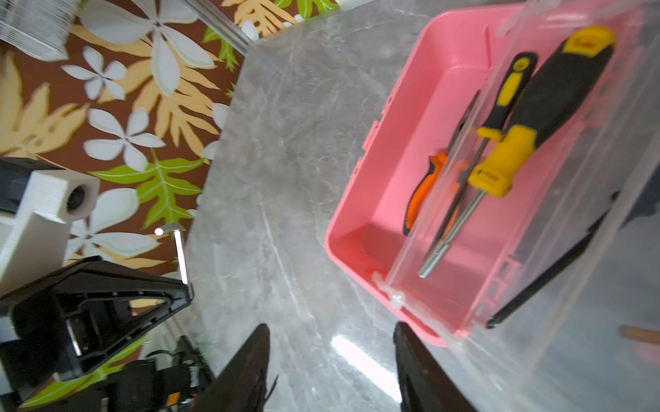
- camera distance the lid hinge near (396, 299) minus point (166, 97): -16.8 inches
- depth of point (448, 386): 2.5 inches
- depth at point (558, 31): 6.4 inches
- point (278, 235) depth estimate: 16.8 inches
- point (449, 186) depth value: 7.5 inches
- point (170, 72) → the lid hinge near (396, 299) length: 29.1 inches
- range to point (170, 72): 23.7 inches
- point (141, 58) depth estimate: 21.9 inches
